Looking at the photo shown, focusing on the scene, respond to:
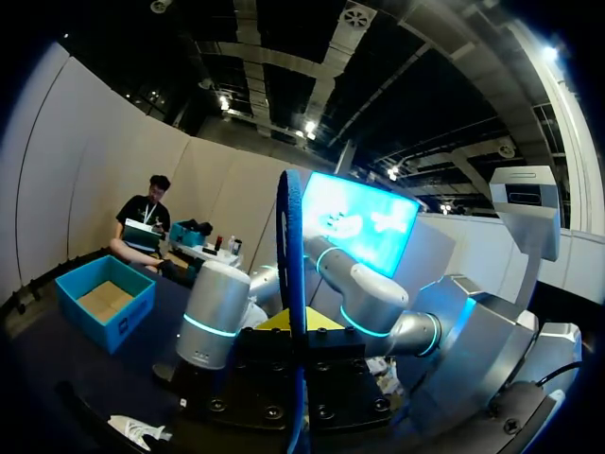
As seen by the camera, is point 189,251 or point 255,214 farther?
point 255,214

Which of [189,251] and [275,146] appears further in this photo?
[275,146]

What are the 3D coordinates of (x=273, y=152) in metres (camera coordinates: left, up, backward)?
(0.916, 2.669, -6.364)

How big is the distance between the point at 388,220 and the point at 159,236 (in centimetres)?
193.8

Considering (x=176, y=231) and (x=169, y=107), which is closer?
(x=176, y=231)

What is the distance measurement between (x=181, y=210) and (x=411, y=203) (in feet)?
8.688

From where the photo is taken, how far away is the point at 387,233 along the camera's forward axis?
1.495 meters

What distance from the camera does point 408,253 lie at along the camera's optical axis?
2186mm

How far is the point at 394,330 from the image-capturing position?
1.175ft

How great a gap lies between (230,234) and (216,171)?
831 millimetres

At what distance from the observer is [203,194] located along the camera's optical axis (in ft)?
7.657

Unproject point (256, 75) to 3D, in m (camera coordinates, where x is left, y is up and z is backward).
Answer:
(1.031, 3.656, -3.536)

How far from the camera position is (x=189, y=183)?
2.337 m

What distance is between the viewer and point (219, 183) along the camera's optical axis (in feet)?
7.613

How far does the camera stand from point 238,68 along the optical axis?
3488mm

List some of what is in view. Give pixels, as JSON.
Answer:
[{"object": "insole", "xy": [291, 274]}]

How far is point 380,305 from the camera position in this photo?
32.3 centimetres

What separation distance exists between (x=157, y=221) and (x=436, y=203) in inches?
301.65
